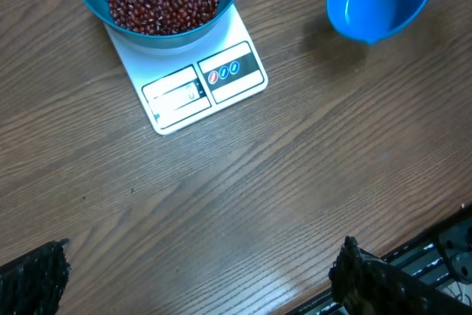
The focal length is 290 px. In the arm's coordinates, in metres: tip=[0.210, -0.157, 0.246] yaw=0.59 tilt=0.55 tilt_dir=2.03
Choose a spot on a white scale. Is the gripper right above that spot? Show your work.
White scale: pixel (192, 79)
Spot straight below the gripper: (189, 203)
Gap right in the image ≈ 0.002 m
Gap up in the image ≈ 0.148 m
Image right, in the arm's axes = (cos(yaw), sin(yaw)) = (cos(0.59), sin(0.59)) = (0.831, 0.556)
Image up, in the arm's axes = (-sin(yaw), cos(yaw)) = (-0.556, 0.831)
Move = gap right × image right + gap up × image up = 0.002 × (0.831, 0.556) + 0.148 × (-0.556, 0.831) = (-0.081, 0.124) m
Target = tip + move = (0.210, -0.157) + (-0.081, 0.124) = (0.129, -0.033) m
Distance to move = √((-0.081)² + 0.124²) = 0.148 m
Lined up (within 0.02 m)? 0.148 ≥ 0.02, so no
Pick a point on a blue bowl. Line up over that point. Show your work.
Blue bowl: pixel (367, 20)
Spot straight below the gripper: (189, 203)
Gap right in the image ≈ 0.203 m
Gap up in the image ≈ 0.213 m
Image right, in the arm's axes = (cos(yaw), sin(yaw)) = (cos(0.59), sin(0.59)) = (0.831, 0.556)
Image up, in the arm's axes = (-sin(yaw), cos(yaw)) = (-0.556, 0.831)
Move = gap right × image right + gap up × image up = 0.203 × (0.831, 0.556) + 0.213 × (-0.556, 0.831) = (0.050, 0.290) m
Target = tip + move = (0.210, -0.157) + (0.050, 0.290) = (0.260, 0.133) m
Distance to move = √(0.050² + 0.290²) = 0.294 m
Lined up already (within 0.02 m)? 0.294 ≥ 0.02, so no
